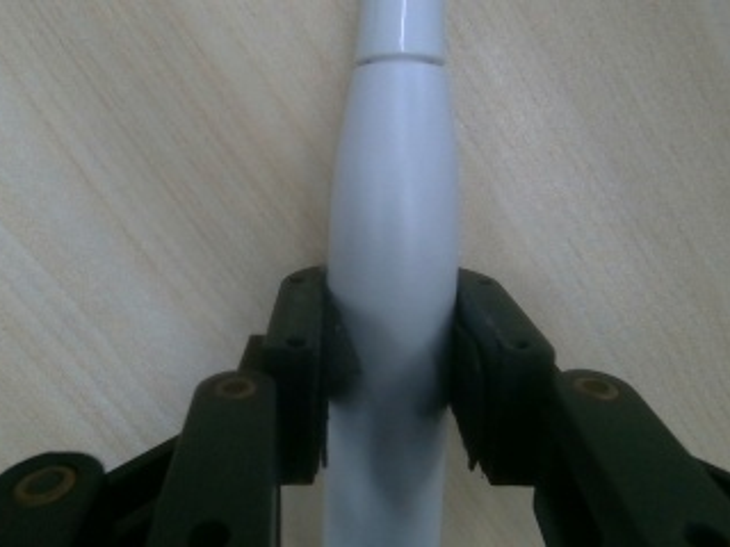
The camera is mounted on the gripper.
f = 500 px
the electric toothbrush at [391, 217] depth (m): 0.083
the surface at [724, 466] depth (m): 0.136
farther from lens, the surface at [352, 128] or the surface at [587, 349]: surface at [587, 349]
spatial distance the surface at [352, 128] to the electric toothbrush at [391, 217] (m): 0.017
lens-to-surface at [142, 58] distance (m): 0.099
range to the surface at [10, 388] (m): 0.116
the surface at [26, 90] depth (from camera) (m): 0.099
